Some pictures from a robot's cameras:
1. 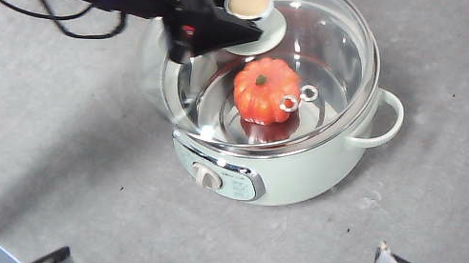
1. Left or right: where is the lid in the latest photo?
Right.
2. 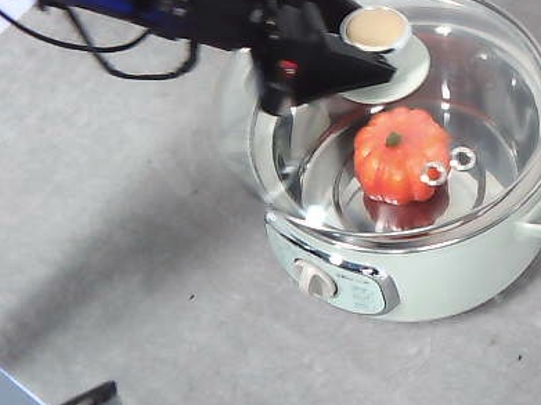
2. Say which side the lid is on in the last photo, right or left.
Right.
